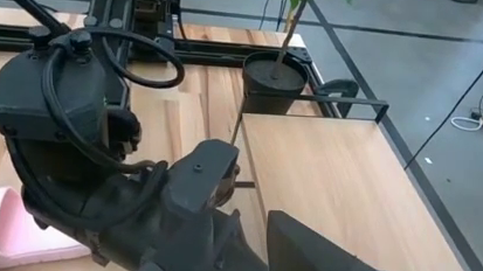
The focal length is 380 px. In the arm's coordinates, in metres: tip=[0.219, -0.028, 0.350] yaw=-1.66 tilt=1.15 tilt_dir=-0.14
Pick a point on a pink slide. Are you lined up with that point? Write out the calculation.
Pink slide: at (18, 243)
Going straight down, the gripper lands: below the image
Gap right in the image: about -0.206 m
Gap up in the image: about 0.185 m
Image right, in the arm's axes = (cos(yaw), sin(yaw)) = (cos(-1.66), sin(-1.66)) = (-0.089, -0.996)
Image up, in the arm's axes = (-sin(yaw), cos(yaw)) = (0.996, -0.089)
Move = gap right * image right + gap up * image up = -0.206 * (-0.089, -0.996) + 0.185 * (0.996, -0.089) = (0.203, 0.189) m
New position = tip + move = (0.219, -0.028) + (0.203, 0.189) = (0.422, 0.161) m
Distance to move = sqrt(0.203^2 + 0.189^2) = 0.277 m
Lined up (within 0.02 m)? 0.277 >= 0.02, so no
